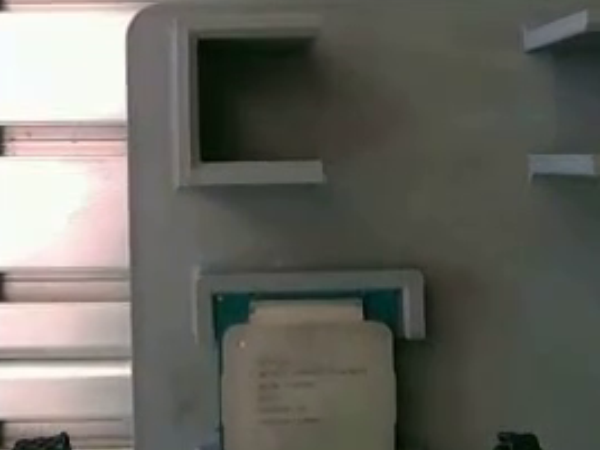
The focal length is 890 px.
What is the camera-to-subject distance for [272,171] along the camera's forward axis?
0.655 ft

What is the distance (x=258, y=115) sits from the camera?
23.7 cm

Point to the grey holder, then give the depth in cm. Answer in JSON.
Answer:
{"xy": [522, 307], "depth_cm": 24.9}

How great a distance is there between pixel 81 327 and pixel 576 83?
15.0cm

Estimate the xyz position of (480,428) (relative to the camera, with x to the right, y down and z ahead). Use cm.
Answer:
(4.8, 5.4, 25.1)

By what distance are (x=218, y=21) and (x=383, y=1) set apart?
0.207ft

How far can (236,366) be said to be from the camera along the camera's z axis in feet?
0.743

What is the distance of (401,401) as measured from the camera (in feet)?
0.812

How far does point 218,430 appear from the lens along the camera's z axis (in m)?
0.240

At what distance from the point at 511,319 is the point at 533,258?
0.057 feet

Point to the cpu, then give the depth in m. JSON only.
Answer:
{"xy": [303, 401], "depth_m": 0.229}

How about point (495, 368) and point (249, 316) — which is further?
point (495, 368)

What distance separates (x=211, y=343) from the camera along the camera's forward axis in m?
0.228

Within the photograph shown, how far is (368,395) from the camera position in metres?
0.231

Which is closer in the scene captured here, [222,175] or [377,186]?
[222,175]

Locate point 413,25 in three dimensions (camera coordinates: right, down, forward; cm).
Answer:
(3.1, -5.4, 24.0)

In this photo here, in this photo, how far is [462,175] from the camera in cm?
24.4

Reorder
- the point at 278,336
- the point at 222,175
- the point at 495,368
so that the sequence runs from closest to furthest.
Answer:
1. the point at 222,175
2. the point at 278,336
3. the point at 495,368
